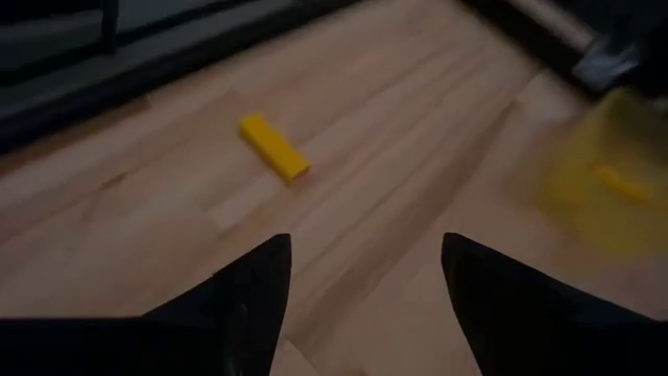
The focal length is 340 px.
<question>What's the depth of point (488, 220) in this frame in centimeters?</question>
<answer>35.1</answer>
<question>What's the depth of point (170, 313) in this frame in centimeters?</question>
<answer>5.9</answer>
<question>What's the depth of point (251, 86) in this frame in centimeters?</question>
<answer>35.6</answer>
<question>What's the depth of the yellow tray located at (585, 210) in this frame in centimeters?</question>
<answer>34.9</answer>
